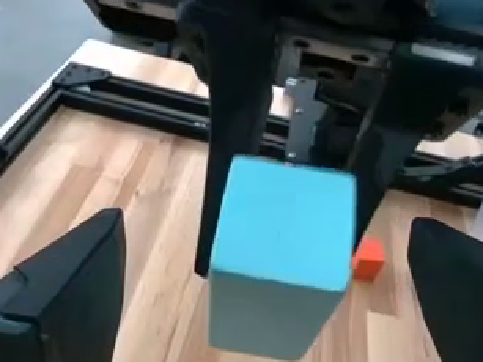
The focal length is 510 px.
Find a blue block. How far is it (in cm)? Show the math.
Position in the image: (279, 252)
Endpoints: (213, 250), (351, 272)
Span in pixels = √((351 - 213)² + (272 - 250)²) = 140 px
Physical span ≈ 2.9 cm
Distance from the camera = focal length · physical span / span in pixels = 510 · 2.9 / 140 = 10.6 cm
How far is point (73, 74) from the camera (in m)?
0.697
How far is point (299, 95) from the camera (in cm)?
75.9
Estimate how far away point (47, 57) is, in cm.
236.7
